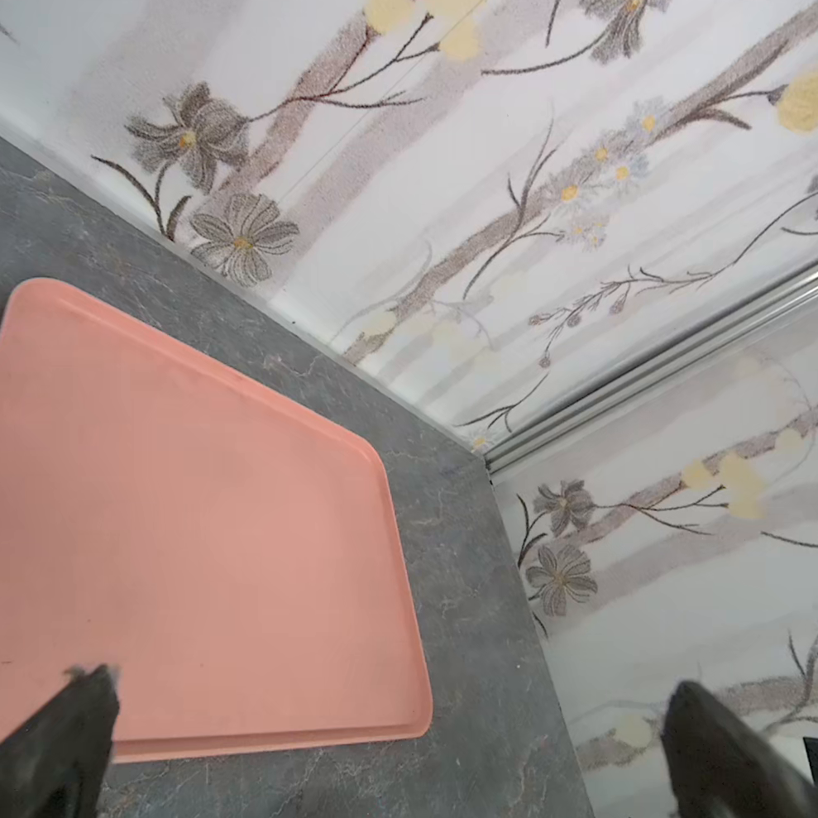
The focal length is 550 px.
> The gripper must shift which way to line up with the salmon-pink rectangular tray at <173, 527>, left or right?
Left.
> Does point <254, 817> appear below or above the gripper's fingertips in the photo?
Below.
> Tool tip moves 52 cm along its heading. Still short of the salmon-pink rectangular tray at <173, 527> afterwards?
No.
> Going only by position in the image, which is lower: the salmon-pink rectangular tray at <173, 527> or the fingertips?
The fingertips.
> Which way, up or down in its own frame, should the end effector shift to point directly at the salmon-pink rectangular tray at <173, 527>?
Down.
